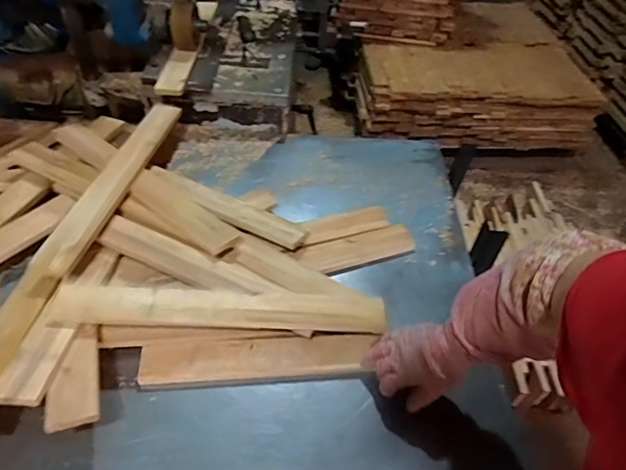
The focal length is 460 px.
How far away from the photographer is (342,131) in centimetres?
220.1

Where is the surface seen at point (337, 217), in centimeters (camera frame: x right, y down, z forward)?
(4.8, -3.4, 91.0)

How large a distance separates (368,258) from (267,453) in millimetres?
381

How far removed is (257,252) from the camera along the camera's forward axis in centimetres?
81.2

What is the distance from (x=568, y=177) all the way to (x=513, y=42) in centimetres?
59.1

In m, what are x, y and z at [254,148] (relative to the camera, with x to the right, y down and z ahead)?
(-0.135, -0.198, 1.064)

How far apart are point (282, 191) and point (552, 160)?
1.400 m

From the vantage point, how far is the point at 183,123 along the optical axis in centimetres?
110.8

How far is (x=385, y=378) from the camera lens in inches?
25.85

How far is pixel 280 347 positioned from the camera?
725mm

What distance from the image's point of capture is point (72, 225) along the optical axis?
2.416ft

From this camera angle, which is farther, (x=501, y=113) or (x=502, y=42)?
(x=502, y=42)

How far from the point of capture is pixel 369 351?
71.3 cm

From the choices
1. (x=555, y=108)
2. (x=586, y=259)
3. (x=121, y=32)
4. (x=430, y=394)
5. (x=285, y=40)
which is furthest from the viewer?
(x=555, y=108)

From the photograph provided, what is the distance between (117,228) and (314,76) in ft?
5.736

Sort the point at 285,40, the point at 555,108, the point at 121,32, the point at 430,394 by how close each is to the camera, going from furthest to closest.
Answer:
the point at 555,108 > the point at 285,40 > the point at 121,32 > the point at 430,394

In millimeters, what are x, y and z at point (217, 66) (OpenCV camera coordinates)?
(-229, -403, 1108)

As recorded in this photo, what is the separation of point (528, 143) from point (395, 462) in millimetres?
1551

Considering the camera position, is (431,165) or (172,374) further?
(431,165)

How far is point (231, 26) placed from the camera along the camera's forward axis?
1.248m

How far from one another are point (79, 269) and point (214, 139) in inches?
17.57

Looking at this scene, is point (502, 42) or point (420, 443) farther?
point (502, 42)

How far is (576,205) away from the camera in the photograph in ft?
5.997
